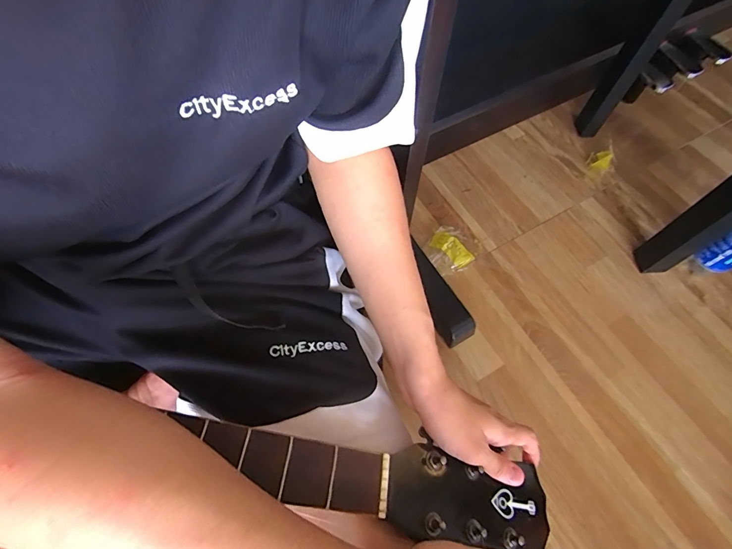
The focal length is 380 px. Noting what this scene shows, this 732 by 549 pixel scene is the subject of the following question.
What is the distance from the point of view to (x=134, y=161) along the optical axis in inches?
8.12

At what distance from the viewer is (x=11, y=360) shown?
20.6 cm

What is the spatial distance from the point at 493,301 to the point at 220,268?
1.220ft

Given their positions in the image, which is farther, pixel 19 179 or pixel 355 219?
pixel 355 219

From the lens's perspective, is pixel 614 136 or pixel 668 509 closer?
pixel 668 509

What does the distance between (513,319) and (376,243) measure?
287 mm

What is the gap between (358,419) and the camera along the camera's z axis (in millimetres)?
330

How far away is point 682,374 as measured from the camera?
48.5 centimetres

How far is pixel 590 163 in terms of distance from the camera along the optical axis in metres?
0.65

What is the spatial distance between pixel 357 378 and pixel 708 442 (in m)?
0.44

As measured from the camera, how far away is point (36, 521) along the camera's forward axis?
0.18 m

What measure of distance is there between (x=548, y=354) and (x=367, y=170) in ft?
1.17

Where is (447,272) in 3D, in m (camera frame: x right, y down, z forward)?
(0.118, -0.002, 0.542)

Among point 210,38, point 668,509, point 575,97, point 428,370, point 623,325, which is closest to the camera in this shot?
point 210,38

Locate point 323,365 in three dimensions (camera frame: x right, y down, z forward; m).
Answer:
(-0.039, 0.084, 0.347)

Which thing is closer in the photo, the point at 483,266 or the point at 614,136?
the point at 483,266

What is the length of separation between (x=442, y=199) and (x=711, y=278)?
0.40 m

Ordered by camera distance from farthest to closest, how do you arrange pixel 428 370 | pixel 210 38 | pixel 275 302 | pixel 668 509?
pixel 668 509, pixel 275 302, pixel 428 370, pixel 210 38

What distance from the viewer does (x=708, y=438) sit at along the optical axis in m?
0.45

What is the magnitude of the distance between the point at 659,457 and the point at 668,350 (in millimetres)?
140

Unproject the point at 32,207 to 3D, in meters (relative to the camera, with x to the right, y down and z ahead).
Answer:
(-0.179, -0.036, 0.202)

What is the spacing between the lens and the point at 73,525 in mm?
179

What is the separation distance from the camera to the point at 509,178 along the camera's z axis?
0.64 meters
